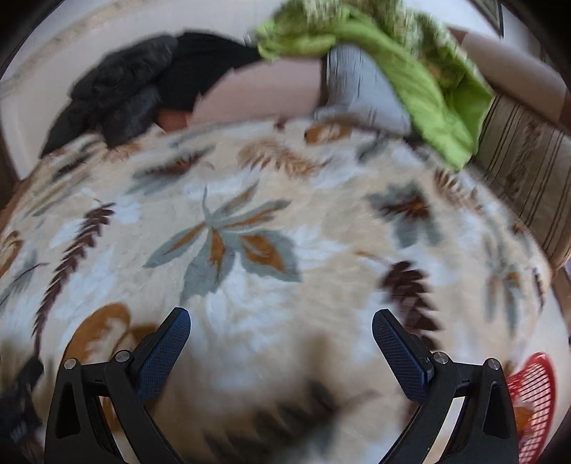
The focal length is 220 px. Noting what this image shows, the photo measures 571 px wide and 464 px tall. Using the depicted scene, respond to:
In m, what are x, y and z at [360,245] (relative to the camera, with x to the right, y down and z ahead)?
(0.080, -0.001, 0.212)

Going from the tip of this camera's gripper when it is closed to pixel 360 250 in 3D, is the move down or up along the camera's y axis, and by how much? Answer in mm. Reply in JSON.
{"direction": "up", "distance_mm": 32}

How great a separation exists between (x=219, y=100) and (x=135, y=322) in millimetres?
546

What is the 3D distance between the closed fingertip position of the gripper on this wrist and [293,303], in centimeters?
3.8

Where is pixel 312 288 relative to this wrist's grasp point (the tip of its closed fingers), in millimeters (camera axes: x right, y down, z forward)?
(24, -2, 47)

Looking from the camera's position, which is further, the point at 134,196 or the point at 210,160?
the point at 210,160

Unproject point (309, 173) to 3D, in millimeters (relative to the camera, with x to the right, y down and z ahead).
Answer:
(40, -105, 300)

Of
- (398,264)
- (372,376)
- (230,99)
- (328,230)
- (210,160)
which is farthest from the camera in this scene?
(230,99)

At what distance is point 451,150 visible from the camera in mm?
403

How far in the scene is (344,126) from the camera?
1.529 feet

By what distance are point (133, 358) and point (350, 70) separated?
662mm

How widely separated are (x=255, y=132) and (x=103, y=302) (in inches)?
15.63

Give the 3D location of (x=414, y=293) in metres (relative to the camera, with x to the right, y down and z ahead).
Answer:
(0.122, 0.043, 0.173)

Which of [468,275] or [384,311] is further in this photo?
[468,275]

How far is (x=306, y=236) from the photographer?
0.217 metres

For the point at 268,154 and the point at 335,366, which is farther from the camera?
the point at 268,154

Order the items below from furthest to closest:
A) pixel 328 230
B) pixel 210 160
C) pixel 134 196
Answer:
pixel 210 160
pixel 134 196
pixel 328 230

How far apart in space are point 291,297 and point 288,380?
6.6 cm

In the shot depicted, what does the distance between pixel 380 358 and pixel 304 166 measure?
27.0 cm

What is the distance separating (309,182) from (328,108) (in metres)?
0.333

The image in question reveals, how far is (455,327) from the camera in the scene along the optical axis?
147mm

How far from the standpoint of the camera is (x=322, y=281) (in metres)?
0.182

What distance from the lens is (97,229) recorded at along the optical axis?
202 millimetres

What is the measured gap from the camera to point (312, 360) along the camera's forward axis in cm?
13.4

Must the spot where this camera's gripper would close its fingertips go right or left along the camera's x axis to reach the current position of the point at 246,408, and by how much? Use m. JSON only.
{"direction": "left", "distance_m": 0.023}

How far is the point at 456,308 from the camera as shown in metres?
0.160

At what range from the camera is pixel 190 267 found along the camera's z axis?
18.1 centimetres
